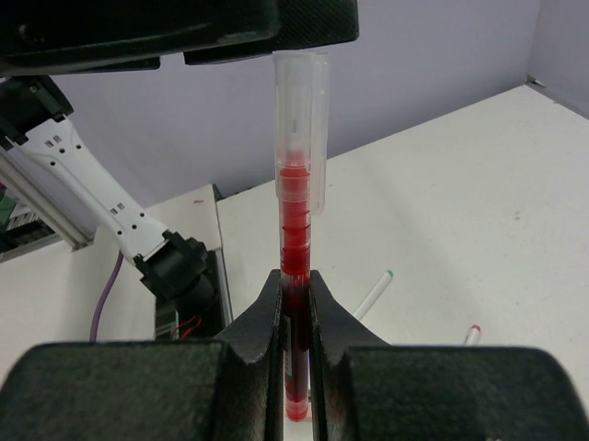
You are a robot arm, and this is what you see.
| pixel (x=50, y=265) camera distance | 73.5 cm |
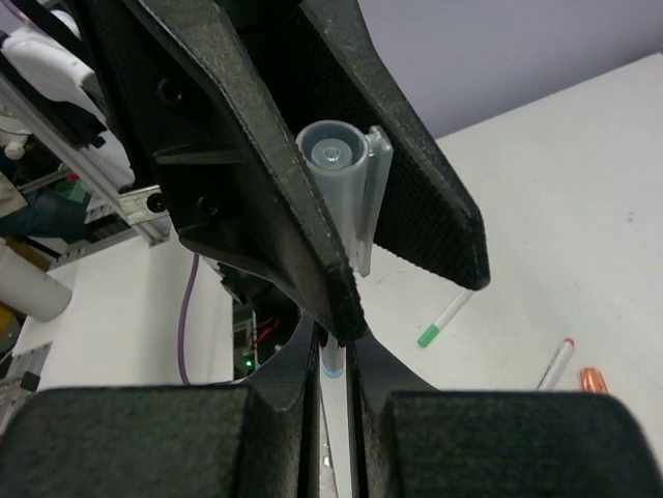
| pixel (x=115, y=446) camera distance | 3.1 cm |
